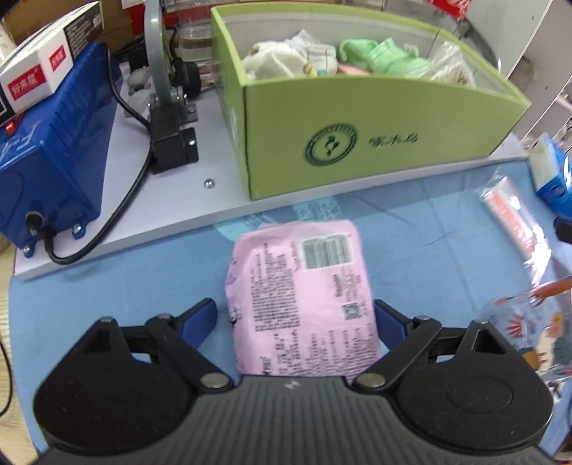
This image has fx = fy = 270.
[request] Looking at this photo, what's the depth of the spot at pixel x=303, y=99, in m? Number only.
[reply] 0.114
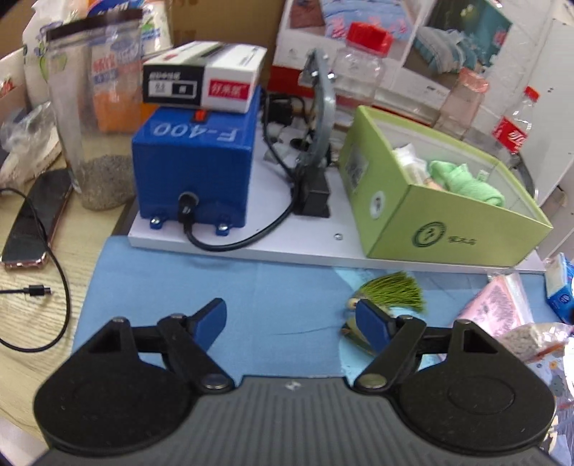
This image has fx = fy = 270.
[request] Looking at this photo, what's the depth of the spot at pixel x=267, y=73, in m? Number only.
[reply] 0.378
